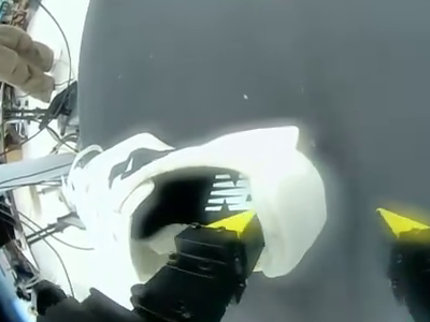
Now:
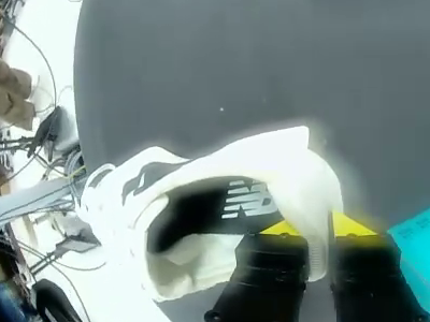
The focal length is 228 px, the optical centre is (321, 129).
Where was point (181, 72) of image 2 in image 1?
[194, 51]
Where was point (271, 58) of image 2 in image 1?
[309, 41]
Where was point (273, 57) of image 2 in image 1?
[312, 40]
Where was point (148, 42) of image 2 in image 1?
[161, 15]
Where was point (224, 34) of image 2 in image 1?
[251, 9]
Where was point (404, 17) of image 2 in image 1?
out of view
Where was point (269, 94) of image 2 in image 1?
[302, 87]
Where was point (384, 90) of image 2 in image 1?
out of view
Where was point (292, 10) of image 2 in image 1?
out of view
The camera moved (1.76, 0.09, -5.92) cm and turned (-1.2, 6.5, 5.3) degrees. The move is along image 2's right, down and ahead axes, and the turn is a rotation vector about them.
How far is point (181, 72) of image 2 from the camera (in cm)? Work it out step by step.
In image 1: (194, 51)
Lens distortion: too large to triangulate
Depth by eye ≈ 22.9 cm
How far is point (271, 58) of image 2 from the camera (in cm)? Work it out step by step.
In image 1: (309, 41)
Lens distortion: too large to triangulate
Depth by eye ≈ 24.9 cm
